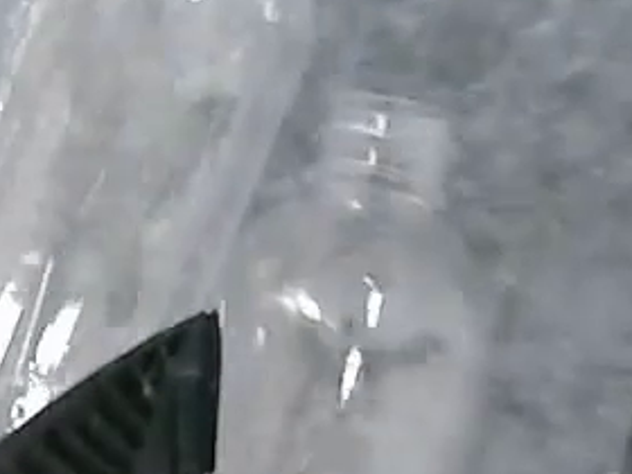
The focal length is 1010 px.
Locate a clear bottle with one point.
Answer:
(339, 432)

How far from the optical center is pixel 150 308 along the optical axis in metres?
0.173

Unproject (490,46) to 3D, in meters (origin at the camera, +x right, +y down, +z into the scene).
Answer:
(0.029, -0.032, 0.170)

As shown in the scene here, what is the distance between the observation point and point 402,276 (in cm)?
17.8

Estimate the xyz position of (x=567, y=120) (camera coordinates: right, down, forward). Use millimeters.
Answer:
(43, -20, 176)

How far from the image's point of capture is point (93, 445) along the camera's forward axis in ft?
0.353

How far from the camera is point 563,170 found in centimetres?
17.8

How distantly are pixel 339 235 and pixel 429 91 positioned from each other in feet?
0.095

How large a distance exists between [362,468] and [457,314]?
33 millimetres

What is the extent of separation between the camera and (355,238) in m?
0.175

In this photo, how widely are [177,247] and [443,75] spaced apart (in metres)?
0.053

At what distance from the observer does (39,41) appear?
159 millimetres

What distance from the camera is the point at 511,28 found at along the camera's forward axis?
0.170m

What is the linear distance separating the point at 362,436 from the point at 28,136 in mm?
79

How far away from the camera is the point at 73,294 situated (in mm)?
170
